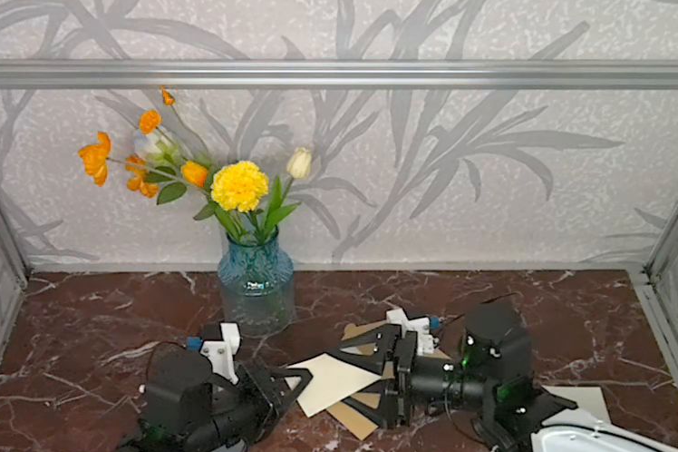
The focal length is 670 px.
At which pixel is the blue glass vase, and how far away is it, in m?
(256, 281), 1.054 m
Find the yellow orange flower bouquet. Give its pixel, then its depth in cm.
(239, 194), 89.2 cm
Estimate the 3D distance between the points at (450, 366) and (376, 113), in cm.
48.4
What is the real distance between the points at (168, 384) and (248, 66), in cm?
53.6
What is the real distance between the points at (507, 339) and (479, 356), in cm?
3.5
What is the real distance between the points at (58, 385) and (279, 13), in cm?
65.7
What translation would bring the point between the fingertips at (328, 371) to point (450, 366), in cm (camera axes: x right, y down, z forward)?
13.4, -1.0, -5.2
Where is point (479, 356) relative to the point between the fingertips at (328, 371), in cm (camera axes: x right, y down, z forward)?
15.2, -2.3, -10.9
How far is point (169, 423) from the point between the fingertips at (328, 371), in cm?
21.3
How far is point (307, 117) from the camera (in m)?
1.047
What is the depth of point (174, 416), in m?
0.649
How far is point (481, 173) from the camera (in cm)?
113.1
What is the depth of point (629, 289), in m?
1.210
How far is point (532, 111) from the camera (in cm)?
103.9
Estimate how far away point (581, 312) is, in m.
1.176
